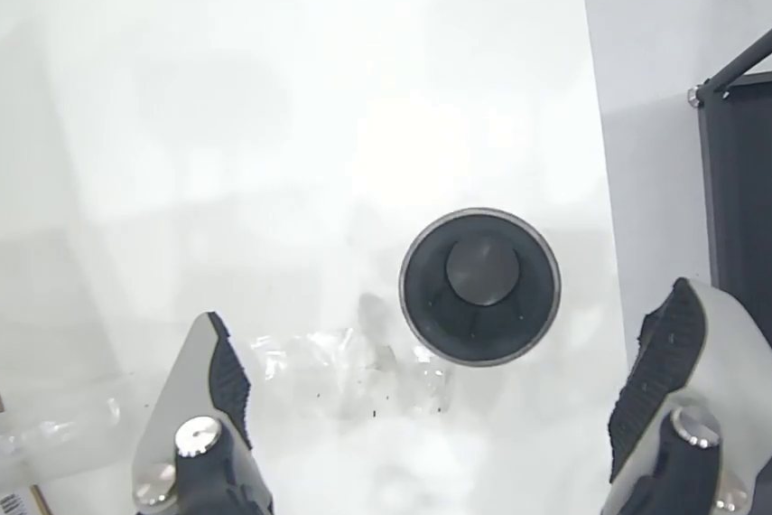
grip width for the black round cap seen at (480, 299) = 49 millimetres
